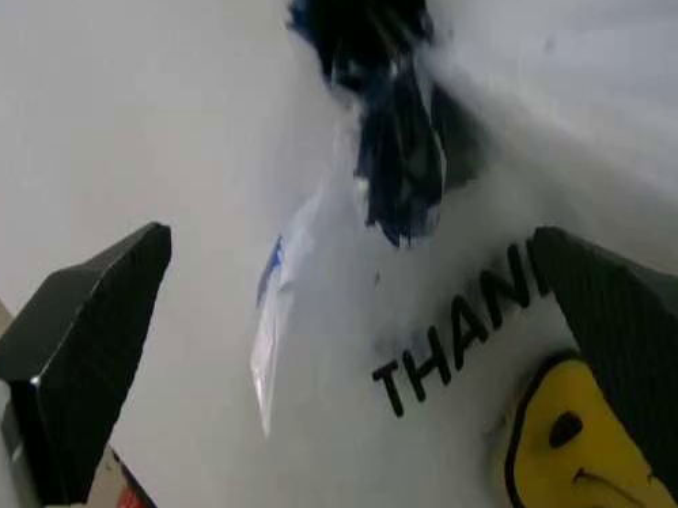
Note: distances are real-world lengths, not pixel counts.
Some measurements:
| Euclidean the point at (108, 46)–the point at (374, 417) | 0.257 m. |
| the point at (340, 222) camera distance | 0.207 m. |
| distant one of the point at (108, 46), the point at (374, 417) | The point at (108, 46). |
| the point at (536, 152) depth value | 0.178 m. |
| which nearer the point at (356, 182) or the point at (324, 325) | The point at (356, 182). |
